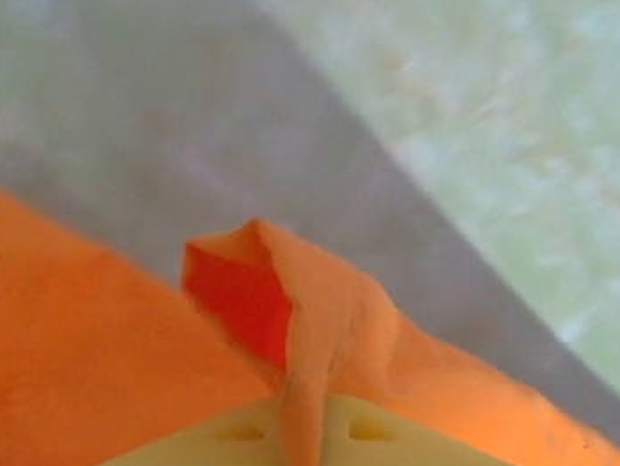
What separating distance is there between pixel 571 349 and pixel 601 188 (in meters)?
0.084

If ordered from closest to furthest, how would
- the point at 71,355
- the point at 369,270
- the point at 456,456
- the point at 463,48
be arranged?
the point at 456,456 → the point at 71,355 → the point at 369,270 → the point at 463,48

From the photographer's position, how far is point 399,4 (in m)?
0.290

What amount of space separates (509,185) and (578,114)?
6.6 cm

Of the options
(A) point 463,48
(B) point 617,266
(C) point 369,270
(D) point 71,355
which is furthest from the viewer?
(B) point 617,266

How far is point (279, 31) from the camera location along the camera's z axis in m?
0.257

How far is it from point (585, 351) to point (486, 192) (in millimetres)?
95

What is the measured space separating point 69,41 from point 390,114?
0.424 ft

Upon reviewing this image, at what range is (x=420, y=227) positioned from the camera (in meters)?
0.288

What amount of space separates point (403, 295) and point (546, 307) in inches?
3.34

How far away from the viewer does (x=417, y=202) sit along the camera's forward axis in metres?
0.288

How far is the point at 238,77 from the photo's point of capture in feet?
0.812

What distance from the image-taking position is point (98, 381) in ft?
0.660

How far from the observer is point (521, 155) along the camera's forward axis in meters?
0.323

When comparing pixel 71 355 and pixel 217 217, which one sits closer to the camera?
pixel 71 355

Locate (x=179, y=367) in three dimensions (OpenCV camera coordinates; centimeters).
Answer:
(-3.9, 4.0, 21.1)

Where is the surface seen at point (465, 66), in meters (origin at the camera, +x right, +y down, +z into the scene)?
(0.070, -0.075, 0.308)

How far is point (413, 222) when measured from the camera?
0.938 feet

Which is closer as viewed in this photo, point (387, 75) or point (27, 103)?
point (27, 103)

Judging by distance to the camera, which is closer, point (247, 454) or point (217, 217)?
point (247, 454)

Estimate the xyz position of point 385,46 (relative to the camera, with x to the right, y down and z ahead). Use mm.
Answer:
(31, -77, 284)

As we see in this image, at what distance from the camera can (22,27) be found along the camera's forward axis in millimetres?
208
